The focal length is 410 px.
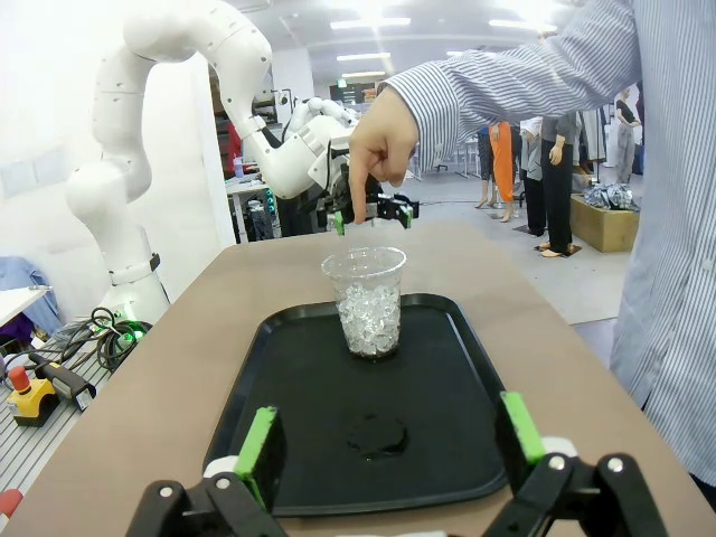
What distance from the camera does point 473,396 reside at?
337 mm

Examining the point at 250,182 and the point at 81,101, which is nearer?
the point at 81,101

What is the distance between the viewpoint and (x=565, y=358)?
0.361 metres

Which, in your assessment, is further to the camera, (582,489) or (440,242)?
(440,242)

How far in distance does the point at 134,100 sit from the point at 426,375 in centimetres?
74.7

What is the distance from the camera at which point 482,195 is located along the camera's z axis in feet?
16.275

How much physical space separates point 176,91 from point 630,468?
201.3cm

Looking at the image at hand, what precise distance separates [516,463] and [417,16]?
581.4 cm

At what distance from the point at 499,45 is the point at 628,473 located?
609.3cm

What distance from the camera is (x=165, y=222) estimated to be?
185.7cm

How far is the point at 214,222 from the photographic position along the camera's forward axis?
6.216 feet

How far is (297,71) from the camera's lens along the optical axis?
510.0 centimetres

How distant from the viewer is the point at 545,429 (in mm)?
285

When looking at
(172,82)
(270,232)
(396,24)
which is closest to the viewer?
(172,82)

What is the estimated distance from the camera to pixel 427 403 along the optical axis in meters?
0.340

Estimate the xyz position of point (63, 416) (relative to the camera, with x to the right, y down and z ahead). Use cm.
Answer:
(-50.8, 23.8, 56.5)

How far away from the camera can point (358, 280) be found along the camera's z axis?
37.8 centimetres

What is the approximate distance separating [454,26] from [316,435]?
5.807m

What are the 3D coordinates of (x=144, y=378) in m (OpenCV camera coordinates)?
(-0.250, 0.118, 0.443)

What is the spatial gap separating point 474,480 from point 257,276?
0.575m

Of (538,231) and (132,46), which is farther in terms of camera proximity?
(538,231)

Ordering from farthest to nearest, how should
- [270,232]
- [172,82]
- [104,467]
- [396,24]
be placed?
[396,24] → [270,232] → [172,82] → [104,467]

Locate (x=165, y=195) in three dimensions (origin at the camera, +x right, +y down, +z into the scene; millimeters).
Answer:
(-899, -417, 1806)
